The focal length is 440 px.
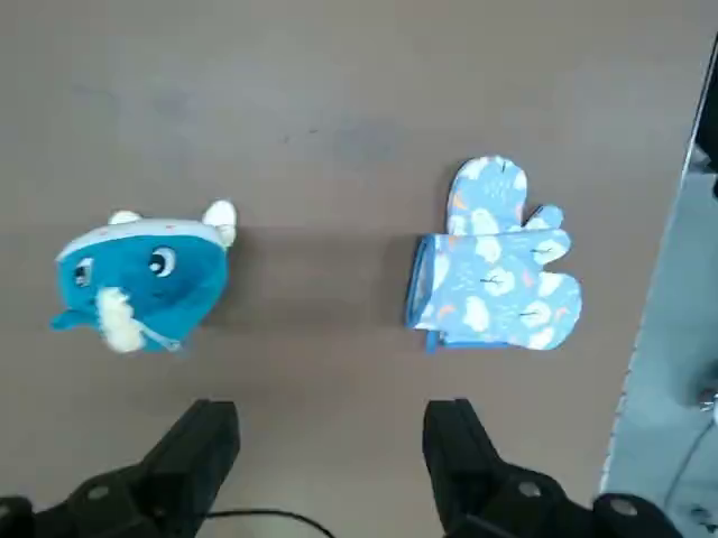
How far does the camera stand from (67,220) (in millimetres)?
480

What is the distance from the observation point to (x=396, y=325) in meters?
0.600

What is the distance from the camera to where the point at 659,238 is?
2.168ft

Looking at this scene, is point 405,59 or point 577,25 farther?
point 577,25

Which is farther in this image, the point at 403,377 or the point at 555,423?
the point at 555,423

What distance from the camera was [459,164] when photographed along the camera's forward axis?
564 millimetres

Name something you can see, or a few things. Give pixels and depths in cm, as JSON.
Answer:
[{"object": "doll", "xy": [144, 279], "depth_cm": 33.8}, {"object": "mitt", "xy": [494, 262], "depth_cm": 56.4}]

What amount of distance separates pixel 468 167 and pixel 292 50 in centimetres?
25.0

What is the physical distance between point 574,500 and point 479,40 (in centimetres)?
76.0

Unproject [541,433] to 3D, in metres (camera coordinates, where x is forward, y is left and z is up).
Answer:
(0.705, -0.292, -0.261)

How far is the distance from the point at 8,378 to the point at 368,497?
1.653 ft

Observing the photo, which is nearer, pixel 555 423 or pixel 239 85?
pixel 239 85

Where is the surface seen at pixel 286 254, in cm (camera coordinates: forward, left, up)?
(54.3, 9.5, 2.3)

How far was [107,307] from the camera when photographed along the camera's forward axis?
1.070 feet

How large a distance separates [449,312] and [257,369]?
262 mm

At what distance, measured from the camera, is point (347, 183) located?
538mm

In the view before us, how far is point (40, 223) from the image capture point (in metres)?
0.475

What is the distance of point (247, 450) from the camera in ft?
1.958
